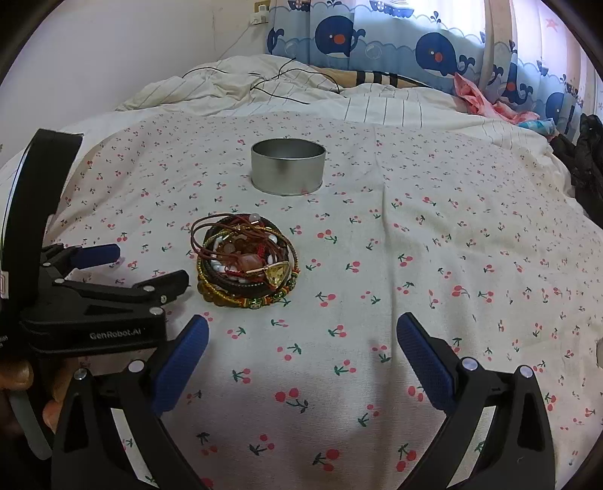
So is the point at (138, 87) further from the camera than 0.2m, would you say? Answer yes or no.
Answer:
yes
